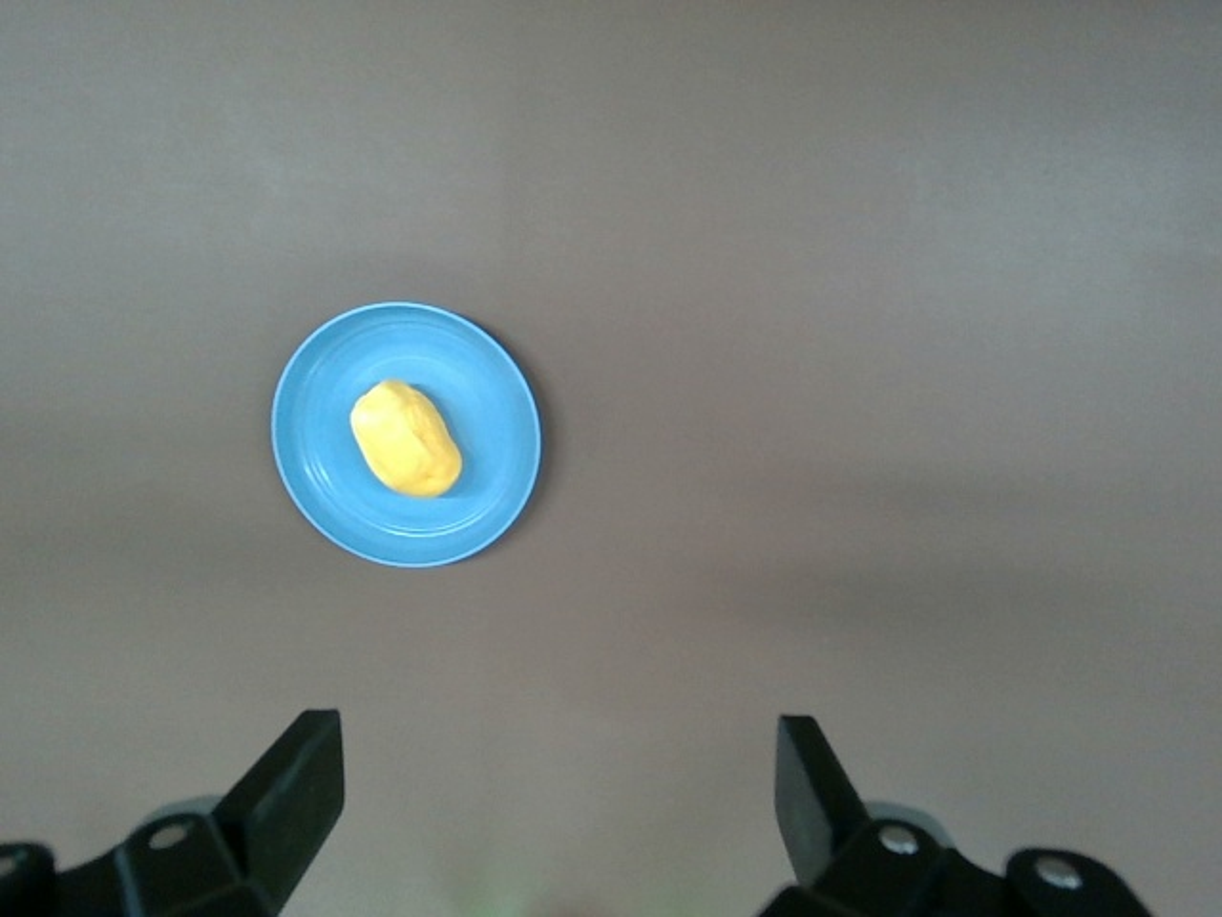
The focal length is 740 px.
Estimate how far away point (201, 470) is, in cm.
57.6
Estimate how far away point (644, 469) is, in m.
0.570
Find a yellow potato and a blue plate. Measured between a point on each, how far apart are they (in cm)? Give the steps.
Yellow potato: pixel (405, 440), depth ≈ 51.6 cm
Blue plate: pixel (422, 344), depth ≈ 54.6 cm
Gap in the image plane ≈ 7.2 cm
Depth gap = 54.6 − 51.6 = 3.0 cm
Distance = √(gap in the image plane² + depth gap²) = √(7.2² + 3.0²) = 7.8 cm
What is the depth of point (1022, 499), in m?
0.569
